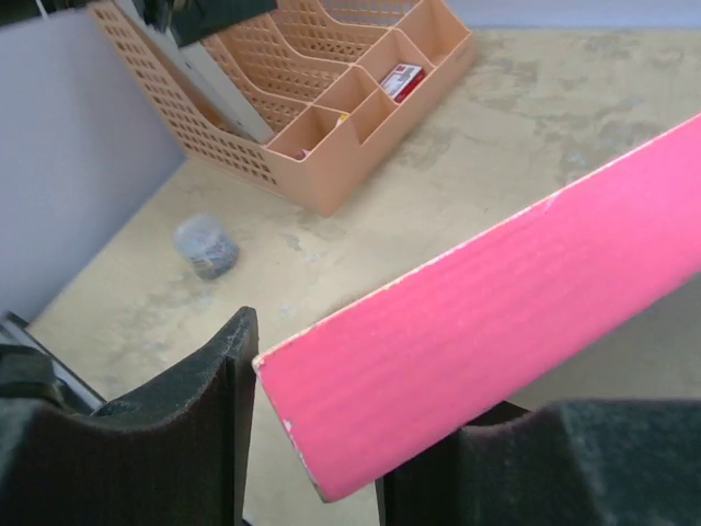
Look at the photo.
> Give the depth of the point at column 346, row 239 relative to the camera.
536 mm
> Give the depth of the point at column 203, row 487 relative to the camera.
82 mm
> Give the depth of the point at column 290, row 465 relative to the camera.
395 mm
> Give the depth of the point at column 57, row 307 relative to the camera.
614 mm
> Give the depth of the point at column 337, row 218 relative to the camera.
560 mm
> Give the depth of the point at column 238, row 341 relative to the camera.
116 mm
